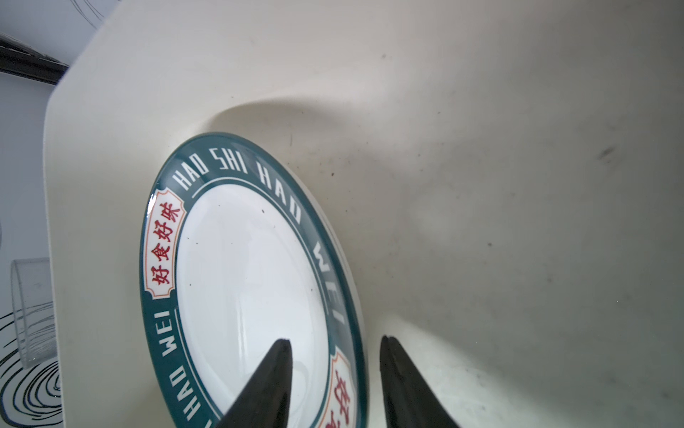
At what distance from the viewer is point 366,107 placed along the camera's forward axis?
10.3 centimetres

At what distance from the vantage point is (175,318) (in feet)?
0.625

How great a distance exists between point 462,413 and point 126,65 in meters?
0.196

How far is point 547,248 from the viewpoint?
0.079 metres

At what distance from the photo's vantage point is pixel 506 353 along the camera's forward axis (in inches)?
3.41

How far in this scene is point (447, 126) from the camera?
3.56 inches

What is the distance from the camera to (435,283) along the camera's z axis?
9.9 cm

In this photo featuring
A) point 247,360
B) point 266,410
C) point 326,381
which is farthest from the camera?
point 247,360

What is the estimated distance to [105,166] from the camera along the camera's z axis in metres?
0.175

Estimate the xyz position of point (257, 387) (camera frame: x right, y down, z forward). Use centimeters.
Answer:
(-2.2, 4.6, 6.7)

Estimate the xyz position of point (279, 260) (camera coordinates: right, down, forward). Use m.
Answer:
(-0.030, 0.024, 0.130)

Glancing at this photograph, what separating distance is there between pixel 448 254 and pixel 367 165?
4.9 cm

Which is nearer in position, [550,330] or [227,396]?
[550,330]

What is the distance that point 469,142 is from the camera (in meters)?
0.088

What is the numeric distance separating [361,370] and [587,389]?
0.235ft

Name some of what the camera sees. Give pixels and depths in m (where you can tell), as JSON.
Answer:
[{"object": "plastic bin", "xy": [34, 312]}, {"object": "green-rimmed plate", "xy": [251, 266], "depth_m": 0.143}]

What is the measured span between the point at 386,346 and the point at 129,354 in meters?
0.225

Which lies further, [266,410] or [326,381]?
[326,381]
